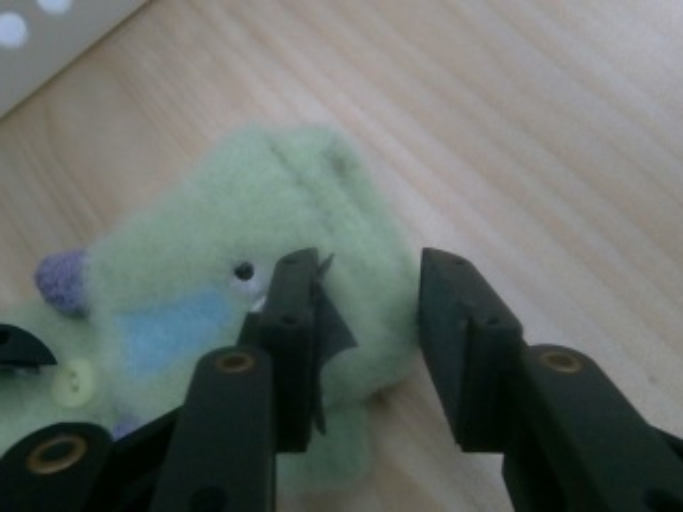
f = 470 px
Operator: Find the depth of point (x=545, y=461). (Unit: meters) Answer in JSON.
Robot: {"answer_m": 0.061}
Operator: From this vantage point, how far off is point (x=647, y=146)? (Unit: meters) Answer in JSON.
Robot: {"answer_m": 0.131}
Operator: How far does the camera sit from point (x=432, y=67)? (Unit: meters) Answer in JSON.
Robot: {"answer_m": 0.139}
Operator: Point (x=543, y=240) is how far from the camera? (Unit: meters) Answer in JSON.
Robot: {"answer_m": 0.127}
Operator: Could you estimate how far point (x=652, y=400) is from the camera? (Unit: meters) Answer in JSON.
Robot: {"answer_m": 0.117}
